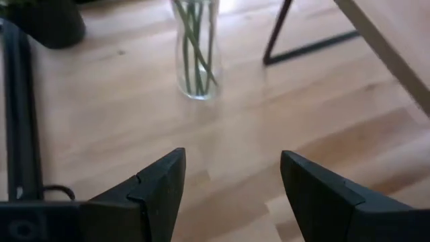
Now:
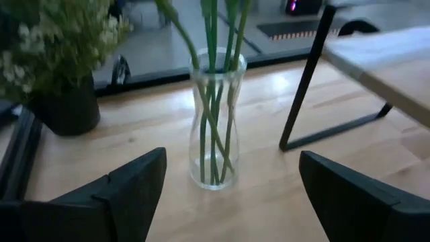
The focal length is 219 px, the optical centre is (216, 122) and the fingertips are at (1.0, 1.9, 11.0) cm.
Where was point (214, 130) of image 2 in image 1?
[196, 48]
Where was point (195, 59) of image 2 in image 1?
out of view
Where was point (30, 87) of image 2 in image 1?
[6, 0]
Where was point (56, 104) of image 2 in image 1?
[37, 16]
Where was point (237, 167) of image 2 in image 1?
[221, 80]
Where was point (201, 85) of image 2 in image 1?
[179, 4]
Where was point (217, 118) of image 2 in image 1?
[198, 37]
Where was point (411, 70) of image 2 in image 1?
out of view
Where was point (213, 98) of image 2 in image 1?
[193, 18]
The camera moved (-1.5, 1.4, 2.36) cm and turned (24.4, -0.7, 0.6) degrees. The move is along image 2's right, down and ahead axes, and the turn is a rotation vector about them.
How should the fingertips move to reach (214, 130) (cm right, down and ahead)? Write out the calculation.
In image 1: (196, 48)
Lens distortion: small
With the camera's turn undone = (196, 48) rotated by (-24.4, 0.7, -0.6) degrees = (199, 144)
Disparity in x = 199 - 214 = -15 px
Pixels from centre = 199 - 216 = -17 px
Depth = (focal length · move right - pixels from centre · move ahead) / disparity = (219 · (-1.5) - (-17) · 2.36) / (-15) = (-328.5 - (-40.12)) / (-15) = -288.38 / (-15) = 19.2 cm
Right of the camera = (x - centre x) · depth / focal length = (214 - 216) · 19.2 / 219 = -0.2 cm
Down from the camera = (y - centre y) · depth / focal length = (130 - 122) · 19.2 / 219 = 0.7 cm
Offset = (right, down, depth) - fingertips = (-0.2, 0.7, 19.2) - (1.0, 1.9, 11.0) = (-1.2, -1.2, 8.2) cm
Is that point where the fingertips would close? no
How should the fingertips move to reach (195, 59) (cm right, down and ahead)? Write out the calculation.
In image 1: out of view, so can't triangulate
Depth by eye ≈ 16.0 cm
Right of the camera = (x - centre x) · depth / focal length = (195 - 216) · 16.0 / 219 = -1.5 cm
Down from the camera = (y - centre y) · depth / focal length = (59 - 122) · 16.0 / 219 = -4.6 cm
Offset = (right, down, depth) - fingertips = (-1.5, -4.6, 16.0) - (1.0, 1.9, 11.0) = (-2.5, -6.5, 5.0) cm
Is that point where the fingertips would close? no
